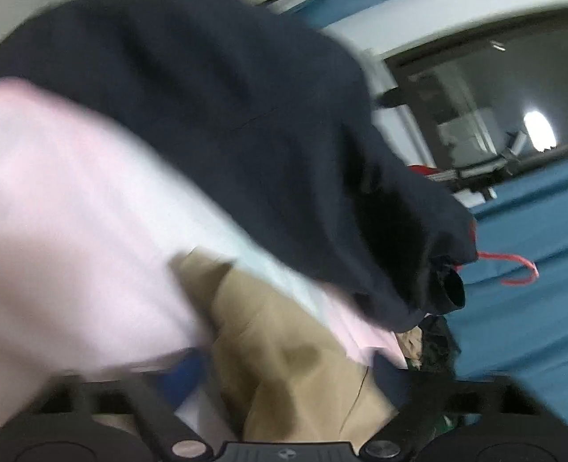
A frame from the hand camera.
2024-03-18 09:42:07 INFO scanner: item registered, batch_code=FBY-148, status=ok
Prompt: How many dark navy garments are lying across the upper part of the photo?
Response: Just one

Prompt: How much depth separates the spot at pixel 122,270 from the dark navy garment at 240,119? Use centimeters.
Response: around 11.4 centimetres

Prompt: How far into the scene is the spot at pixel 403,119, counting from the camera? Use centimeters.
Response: around 165.1 centimetres

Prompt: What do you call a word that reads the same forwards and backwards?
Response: A palindrome

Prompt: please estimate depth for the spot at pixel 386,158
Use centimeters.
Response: around 30.0 centimetres

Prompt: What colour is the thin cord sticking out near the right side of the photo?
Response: Red

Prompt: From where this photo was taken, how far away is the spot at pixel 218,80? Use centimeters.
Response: around 21.7 centimetres

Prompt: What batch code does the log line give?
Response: FBY-148

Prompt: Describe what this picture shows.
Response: A gripper at the bottom edge is close to a tan piece of cloth and a dark navy garment lying on a pale surface, with blue fabric off to the right.

